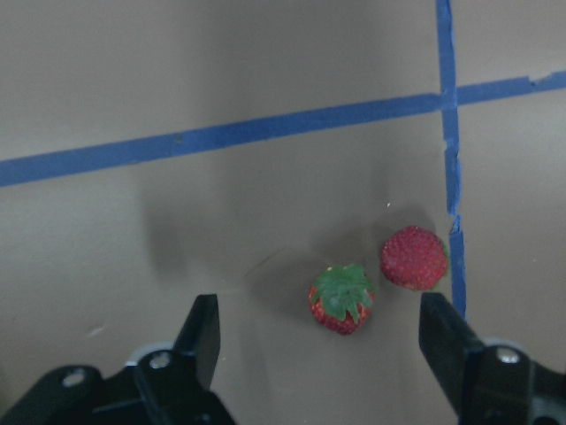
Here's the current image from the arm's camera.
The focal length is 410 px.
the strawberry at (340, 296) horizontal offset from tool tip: right: 0.4 in
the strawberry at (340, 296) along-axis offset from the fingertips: 1.0 in
